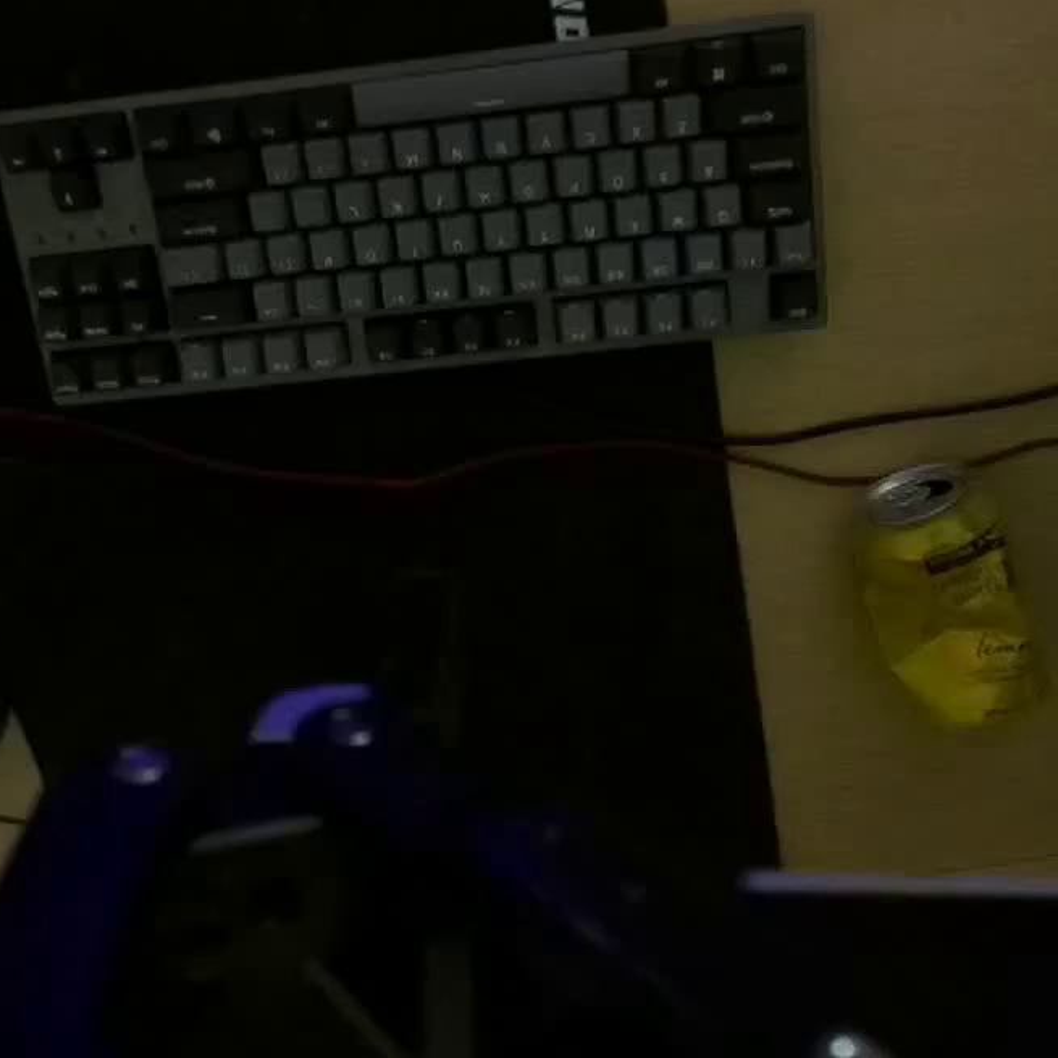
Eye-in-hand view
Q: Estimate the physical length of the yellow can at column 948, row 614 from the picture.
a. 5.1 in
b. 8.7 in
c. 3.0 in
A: a.
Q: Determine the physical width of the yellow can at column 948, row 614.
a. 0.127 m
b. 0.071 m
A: b.
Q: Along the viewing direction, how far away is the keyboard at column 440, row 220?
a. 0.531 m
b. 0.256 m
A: a.
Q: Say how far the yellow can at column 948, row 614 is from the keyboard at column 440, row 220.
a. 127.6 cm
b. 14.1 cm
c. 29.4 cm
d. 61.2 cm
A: c.
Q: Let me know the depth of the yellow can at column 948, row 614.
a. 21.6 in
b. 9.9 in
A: a.
